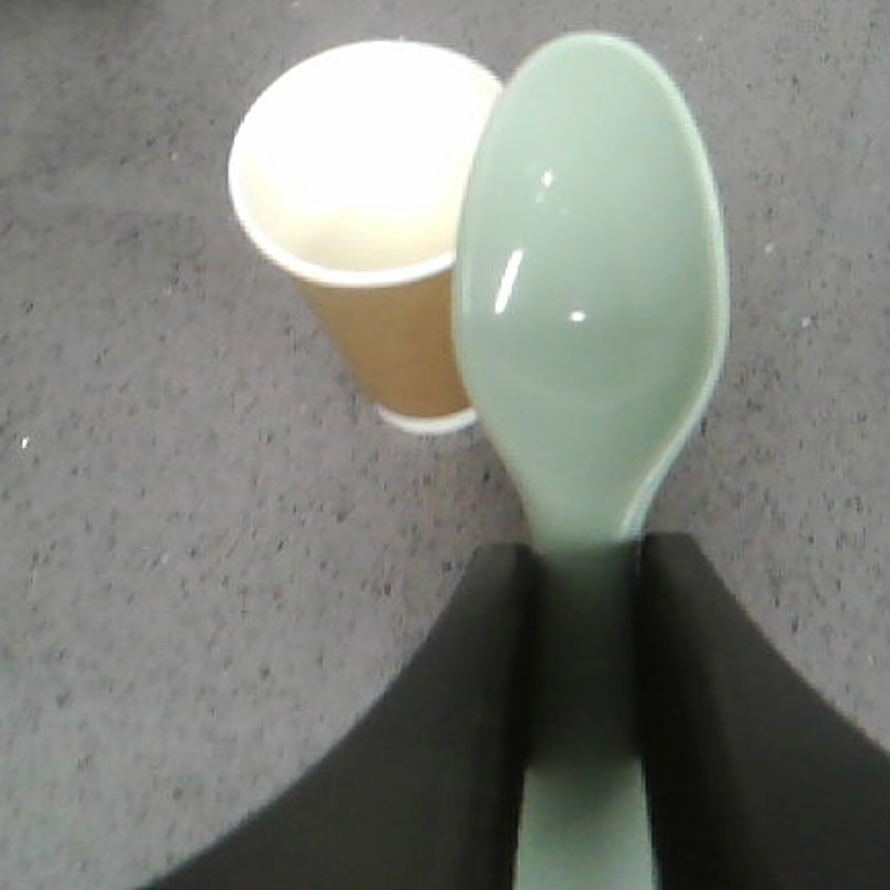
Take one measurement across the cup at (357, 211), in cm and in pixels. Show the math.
True size ≈ 10.1 cm
Endpoints: (346, 363), (371, 41)
Apparent size = √((371 - 346)² + (363 - 41)²) = 323 px
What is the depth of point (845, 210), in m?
0.439
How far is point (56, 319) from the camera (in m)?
0.415
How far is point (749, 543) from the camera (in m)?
0.367
